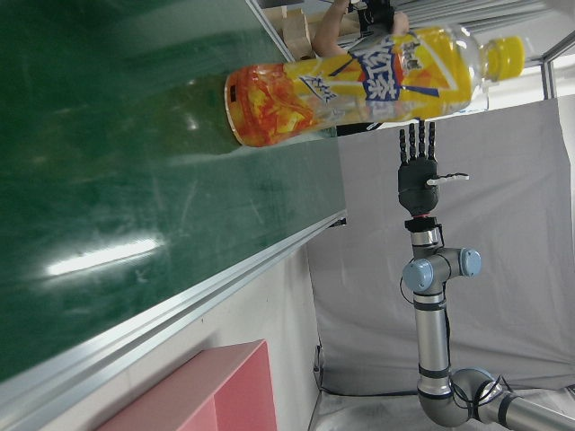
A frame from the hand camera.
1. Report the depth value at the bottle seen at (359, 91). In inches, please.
12.1 in.
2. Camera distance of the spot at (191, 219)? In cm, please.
24.2 cm.
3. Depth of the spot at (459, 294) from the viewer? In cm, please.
149.3 cm.
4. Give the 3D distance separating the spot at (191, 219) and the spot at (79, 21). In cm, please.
11.5 cm.
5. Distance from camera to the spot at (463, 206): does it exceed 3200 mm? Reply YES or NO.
NO.
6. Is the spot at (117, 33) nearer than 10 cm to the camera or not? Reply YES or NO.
NO.
